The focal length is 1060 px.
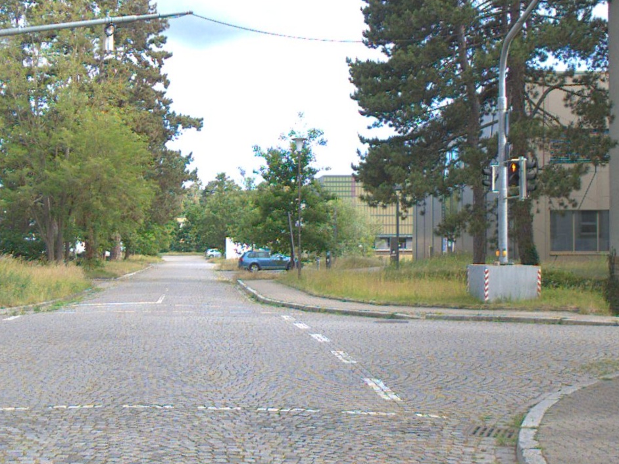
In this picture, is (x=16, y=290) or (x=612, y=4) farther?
(x=612, y=4)

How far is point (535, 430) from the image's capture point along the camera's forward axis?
8.93m

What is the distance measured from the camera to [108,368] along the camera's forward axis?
1304 centimetres

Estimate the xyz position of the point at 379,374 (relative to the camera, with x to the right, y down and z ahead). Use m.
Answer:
(0.84, 1.64, 12.90)

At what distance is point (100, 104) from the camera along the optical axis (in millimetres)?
58677

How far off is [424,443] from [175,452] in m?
2.12

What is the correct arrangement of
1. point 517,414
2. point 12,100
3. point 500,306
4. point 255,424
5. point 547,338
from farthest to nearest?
point 12,100 → point 500,306 → point 547,338 → point 517,414 → point 255,424

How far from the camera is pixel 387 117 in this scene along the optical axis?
4310 cm

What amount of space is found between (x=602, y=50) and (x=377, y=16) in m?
10.8

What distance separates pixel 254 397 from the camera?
1075 centimetres

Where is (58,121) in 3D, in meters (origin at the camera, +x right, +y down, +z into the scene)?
(-13.33, -5.60, 55.60)

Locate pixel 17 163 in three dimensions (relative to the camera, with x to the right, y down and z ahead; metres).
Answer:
(-15.66, -3.49, 55.97)

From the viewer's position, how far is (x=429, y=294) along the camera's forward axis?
28.6m

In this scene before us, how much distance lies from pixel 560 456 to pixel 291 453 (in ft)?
6.37

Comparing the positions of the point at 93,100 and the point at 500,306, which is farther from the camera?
the point at 93,100

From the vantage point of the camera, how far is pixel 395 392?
11522 mm

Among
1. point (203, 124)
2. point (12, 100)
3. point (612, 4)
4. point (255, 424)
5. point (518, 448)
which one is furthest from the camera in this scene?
point (203, 124)

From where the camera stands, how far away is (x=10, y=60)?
54.6 meters

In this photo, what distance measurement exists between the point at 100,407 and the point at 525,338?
9.81m

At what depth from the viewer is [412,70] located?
137 feet

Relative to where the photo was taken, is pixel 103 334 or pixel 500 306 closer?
pixel 103 334

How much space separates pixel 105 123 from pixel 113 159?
3.77m

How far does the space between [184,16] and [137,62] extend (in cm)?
4232
